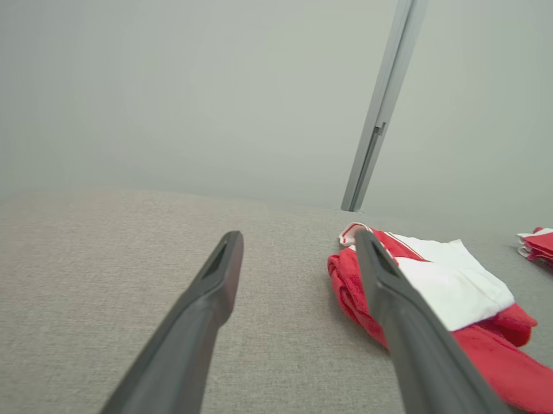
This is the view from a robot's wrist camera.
Give me the range from the camera to the spot at (250, 34). About 25.1 inches
Am I right that the spot at (277, 250) is closer to the camera than the garment at (454, 287), or not? (yes/no) No
From the camera, how far is the spot at (278, 373)? About 8.0 inches
How far away from the viewer does the spot at (36, 63) sit? About 24.9 inches
distance the spot at (36, 63) and the garment at (454, 287) About 34.2 inches
What distance is the spot at (36, 154) from the camera at? About 28.2 inches
If I'm looking through this camera, how far away is the spot at (522, 104)? About 28.5 inches
Compute the depth of the spot at (6, 129) in camera coordinates. About 27.0 inches
